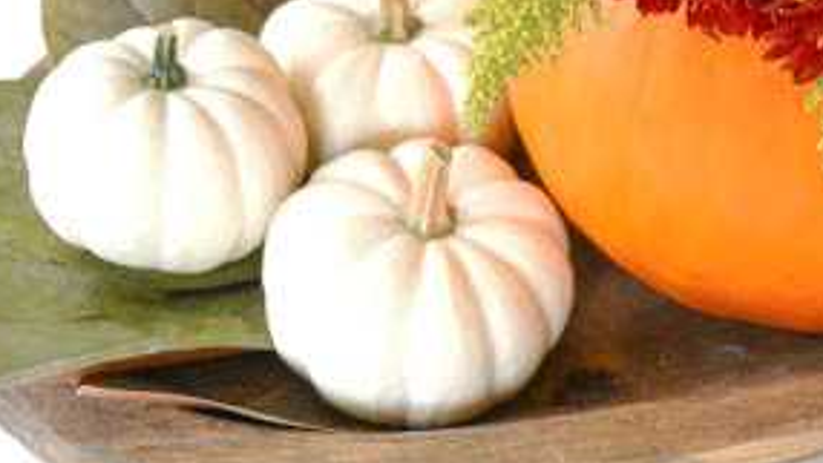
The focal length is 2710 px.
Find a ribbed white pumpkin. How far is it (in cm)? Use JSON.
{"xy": [418, 283], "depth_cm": 83.0}
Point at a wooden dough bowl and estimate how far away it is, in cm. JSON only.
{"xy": [732, 369], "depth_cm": 88.5}
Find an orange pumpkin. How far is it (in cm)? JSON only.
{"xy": [761, 176], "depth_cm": 83.9}
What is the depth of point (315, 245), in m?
0.83
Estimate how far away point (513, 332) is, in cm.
84.1
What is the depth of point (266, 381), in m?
0.86
